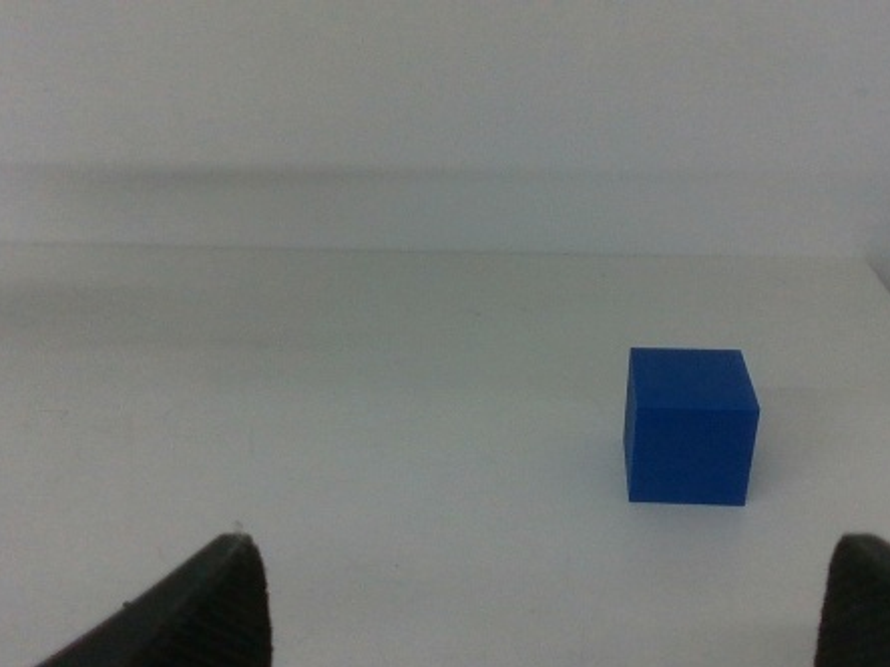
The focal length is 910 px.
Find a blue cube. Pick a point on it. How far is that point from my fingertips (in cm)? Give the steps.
Where the fingertips would meet: pixel (547, 602), depth ≈ 11.9 cm
Blue cube: pixel (692, 424), depth ≈ 36.7 cm
Forward = object depth − fingertip depth = 36.7 − 11.9 = 24.8 cm
Right of the fingertips ≈ 7.2 cm
Down from the fingertips ≈ -0.5 cm
Distance = √(forward² + right² + down²) = √(24.8² + 7.2² + (-0.5)²) = 25.8 cm
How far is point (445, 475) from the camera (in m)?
0.42
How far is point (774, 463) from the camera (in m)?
0.43
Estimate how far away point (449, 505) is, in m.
0.40
